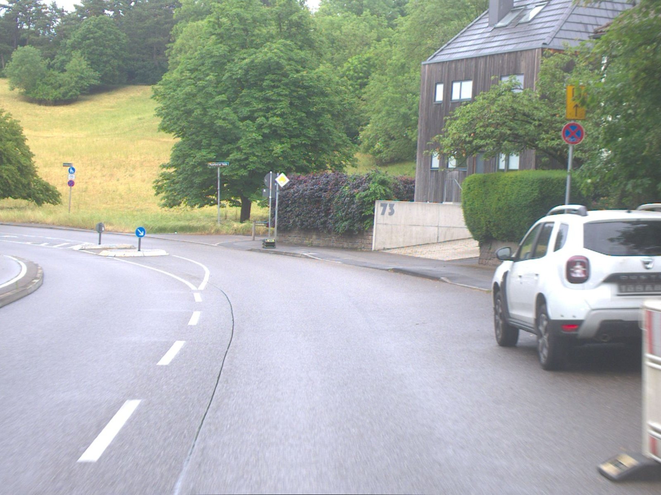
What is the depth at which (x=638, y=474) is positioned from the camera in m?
8.28

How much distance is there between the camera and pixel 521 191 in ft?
120

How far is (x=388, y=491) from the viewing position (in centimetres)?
809

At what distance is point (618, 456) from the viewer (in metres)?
9.32

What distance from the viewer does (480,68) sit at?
190 ft

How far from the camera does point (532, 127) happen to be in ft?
127

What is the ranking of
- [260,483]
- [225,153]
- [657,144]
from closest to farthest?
1. [260,483]
2. [657,144]
3. [225,153]

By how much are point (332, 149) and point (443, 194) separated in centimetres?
2015

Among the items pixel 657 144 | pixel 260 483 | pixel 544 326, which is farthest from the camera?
pixel 657 144

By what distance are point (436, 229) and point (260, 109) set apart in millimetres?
27989

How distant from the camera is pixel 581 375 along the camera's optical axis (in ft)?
46.4

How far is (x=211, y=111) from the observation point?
77113mm

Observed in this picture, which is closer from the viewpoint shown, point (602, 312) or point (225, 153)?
point (602, 312)

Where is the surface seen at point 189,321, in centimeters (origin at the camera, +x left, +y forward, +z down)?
(210, 2116, 111)

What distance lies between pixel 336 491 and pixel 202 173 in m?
71.5

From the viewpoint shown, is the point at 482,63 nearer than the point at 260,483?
No

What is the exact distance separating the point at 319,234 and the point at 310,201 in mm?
1497

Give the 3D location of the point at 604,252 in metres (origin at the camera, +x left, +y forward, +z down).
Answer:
(-2.67, 13.88, 0.05)

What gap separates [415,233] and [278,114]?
27.5 metres

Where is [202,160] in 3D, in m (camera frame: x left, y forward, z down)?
(7.00, 77.13, -4.74)

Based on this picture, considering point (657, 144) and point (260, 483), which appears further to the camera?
point (657, 144)

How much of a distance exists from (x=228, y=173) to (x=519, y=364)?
63258 mm

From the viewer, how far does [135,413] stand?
1092 centimetres
